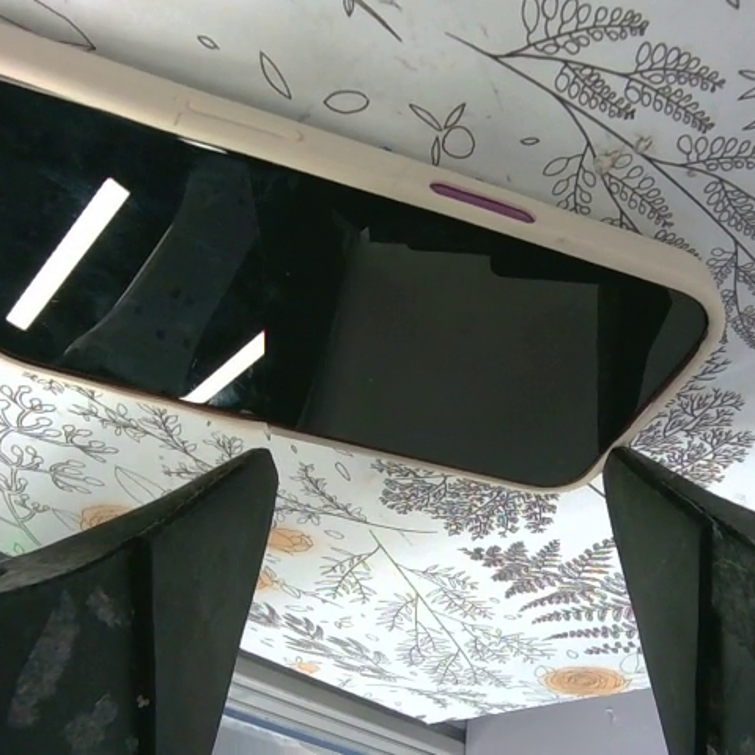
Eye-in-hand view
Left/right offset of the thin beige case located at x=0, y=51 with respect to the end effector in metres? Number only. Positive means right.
-0.066

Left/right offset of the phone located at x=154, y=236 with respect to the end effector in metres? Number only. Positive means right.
-0.051

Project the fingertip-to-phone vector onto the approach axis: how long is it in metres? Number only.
0.012

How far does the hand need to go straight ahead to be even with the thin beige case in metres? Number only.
0.018

